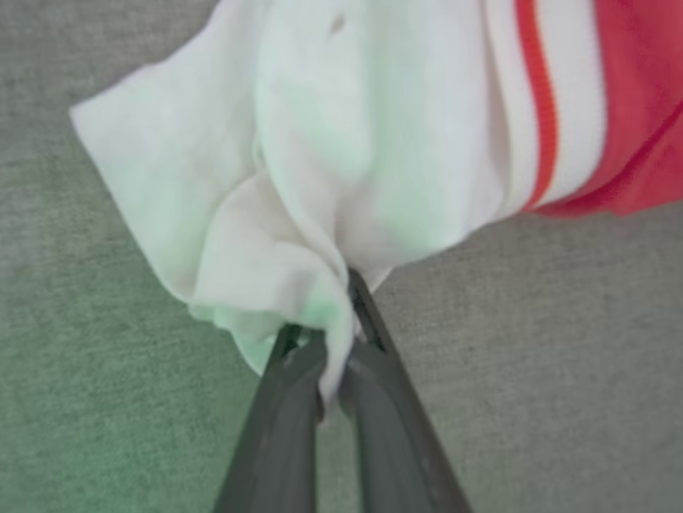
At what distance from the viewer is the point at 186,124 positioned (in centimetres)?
8.6

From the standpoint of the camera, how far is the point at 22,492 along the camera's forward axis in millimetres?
91

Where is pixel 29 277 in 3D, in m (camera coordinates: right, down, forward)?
(-0.059, 0.004, 0.086)

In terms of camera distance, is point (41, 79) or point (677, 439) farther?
point (677, 439)

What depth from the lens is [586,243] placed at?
0.118 m

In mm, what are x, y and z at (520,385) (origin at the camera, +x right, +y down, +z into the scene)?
(43, 31, 116)

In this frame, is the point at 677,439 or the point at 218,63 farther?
the point at 677,439

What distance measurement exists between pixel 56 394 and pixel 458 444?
0.088m

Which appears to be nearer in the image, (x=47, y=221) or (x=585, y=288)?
(x=47, y=221)

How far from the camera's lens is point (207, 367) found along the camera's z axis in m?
0.094

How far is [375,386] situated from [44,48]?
0.284 feet

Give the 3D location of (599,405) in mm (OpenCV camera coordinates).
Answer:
(65, 37, 119)

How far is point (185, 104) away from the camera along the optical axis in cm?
8.5

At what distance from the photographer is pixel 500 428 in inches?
4.58

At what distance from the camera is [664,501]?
0.125 meters

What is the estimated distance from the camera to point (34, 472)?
91 millimetres

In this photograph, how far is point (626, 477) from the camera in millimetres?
122

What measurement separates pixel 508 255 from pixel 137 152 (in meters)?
0.087

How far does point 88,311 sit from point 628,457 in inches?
5.19

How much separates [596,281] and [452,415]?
0.050 meters
